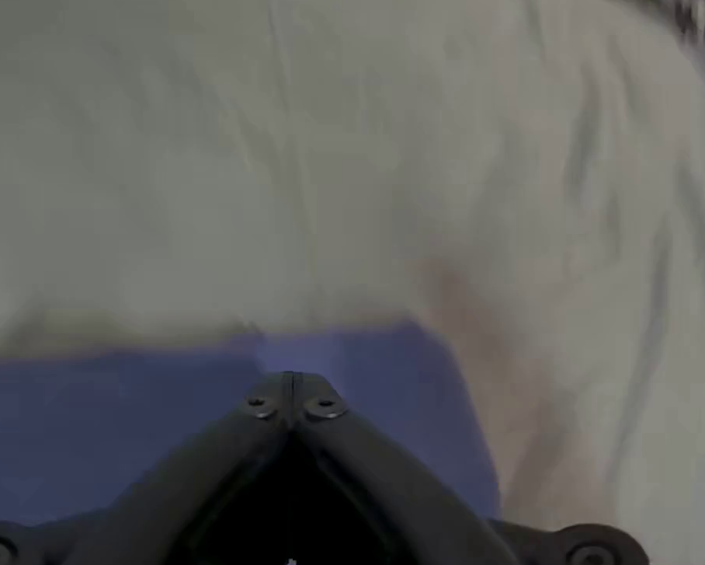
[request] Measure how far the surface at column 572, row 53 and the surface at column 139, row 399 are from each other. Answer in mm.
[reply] ~411 mm
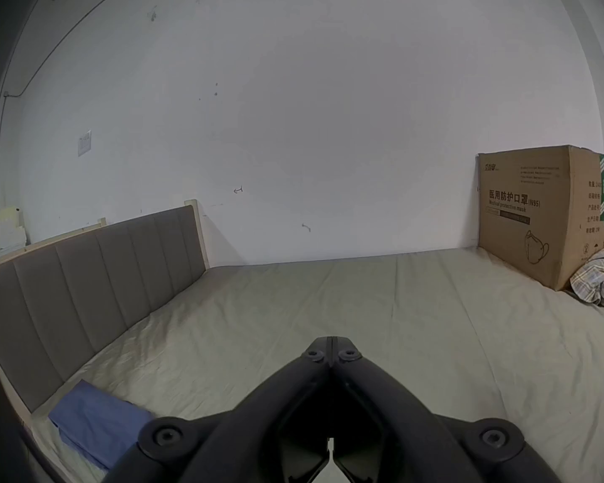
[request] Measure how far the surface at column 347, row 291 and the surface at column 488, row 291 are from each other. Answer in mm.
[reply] ~493 mm
